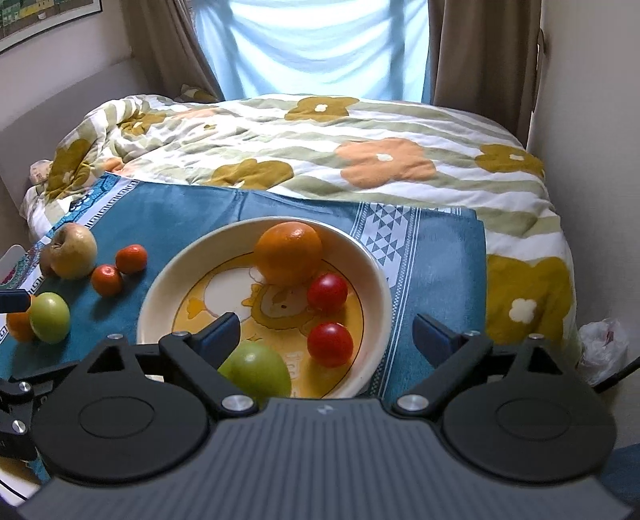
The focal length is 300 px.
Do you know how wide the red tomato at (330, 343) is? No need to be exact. 32mm.
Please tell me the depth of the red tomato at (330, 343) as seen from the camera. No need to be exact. 194mm.
